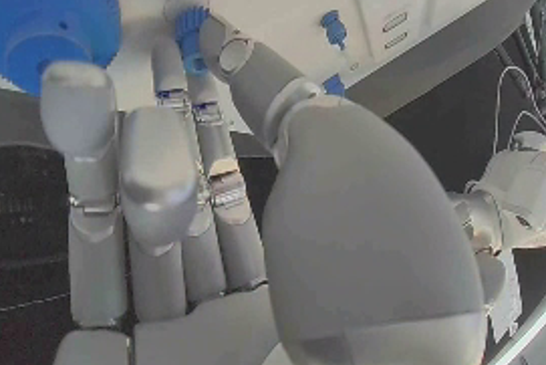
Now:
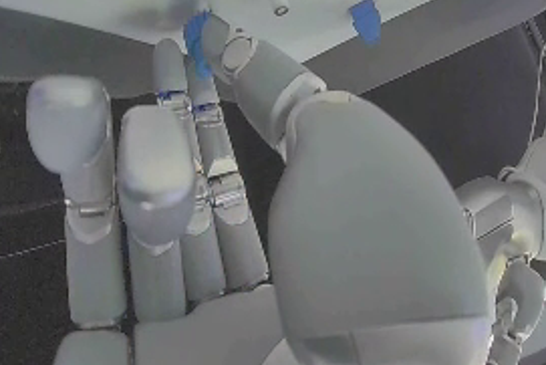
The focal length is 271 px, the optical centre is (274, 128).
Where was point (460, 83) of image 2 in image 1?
[435, 118]
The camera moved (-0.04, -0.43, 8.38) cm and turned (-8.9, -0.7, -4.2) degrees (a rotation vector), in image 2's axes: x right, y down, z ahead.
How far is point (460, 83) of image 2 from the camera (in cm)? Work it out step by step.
Match in image 1: (435, 118)
Lens distortion: too large to triangulate
Estimated depth ≈ 54.8 cm
